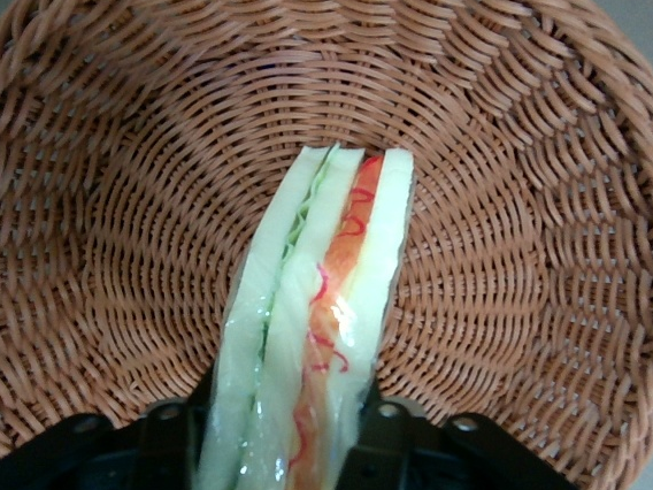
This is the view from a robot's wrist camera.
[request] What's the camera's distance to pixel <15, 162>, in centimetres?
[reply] About 17.0 cm from the camera.
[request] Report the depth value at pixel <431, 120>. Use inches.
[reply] Roughly 7.6 in.
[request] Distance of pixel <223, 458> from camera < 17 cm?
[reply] yes
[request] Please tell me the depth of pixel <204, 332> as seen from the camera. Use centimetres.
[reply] The depth is 22.0 cm.
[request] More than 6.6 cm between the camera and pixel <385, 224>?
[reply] yes
